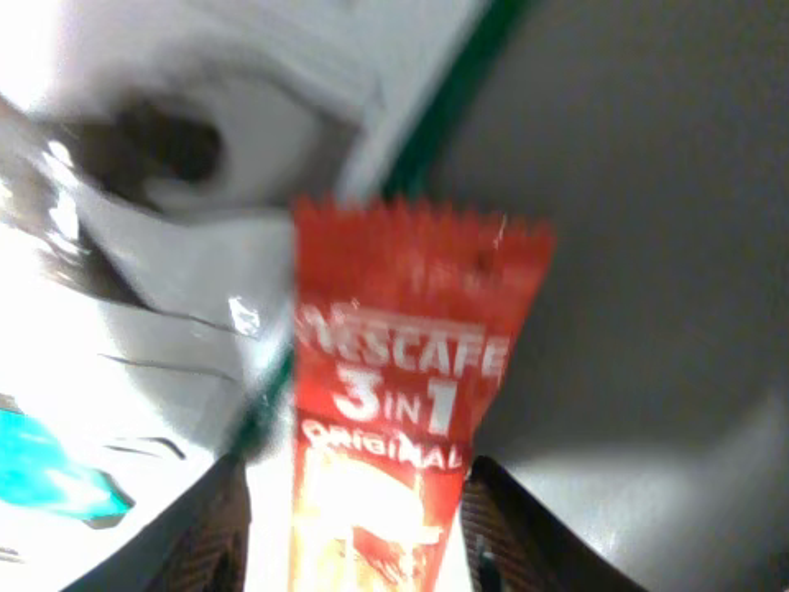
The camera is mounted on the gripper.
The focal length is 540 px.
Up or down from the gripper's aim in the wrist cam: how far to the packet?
4.2 centimeters up
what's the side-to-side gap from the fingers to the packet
1.0 centimeters to the right
